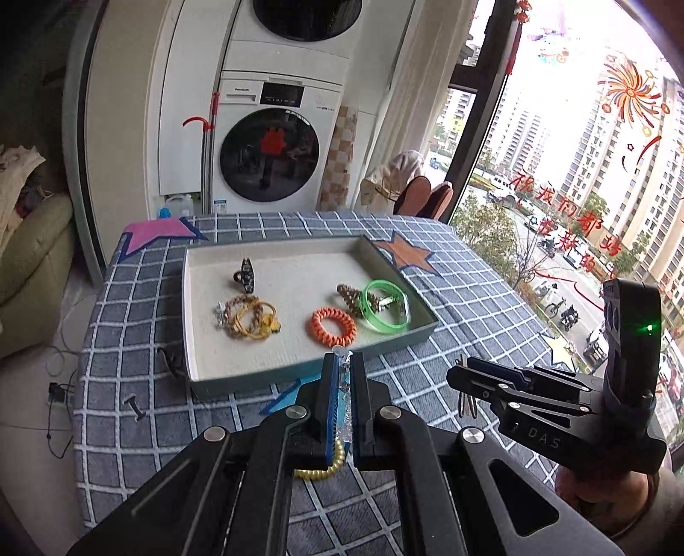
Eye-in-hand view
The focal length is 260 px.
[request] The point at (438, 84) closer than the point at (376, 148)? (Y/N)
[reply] Y.
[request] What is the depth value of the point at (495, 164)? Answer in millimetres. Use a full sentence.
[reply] Along the camera's viewing axis, the point at (495, 164) is 968 mm out.
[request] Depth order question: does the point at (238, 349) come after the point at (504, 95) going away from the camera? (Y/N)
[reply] N.
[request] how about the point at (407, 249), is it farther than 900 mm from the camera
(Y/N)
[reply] N.
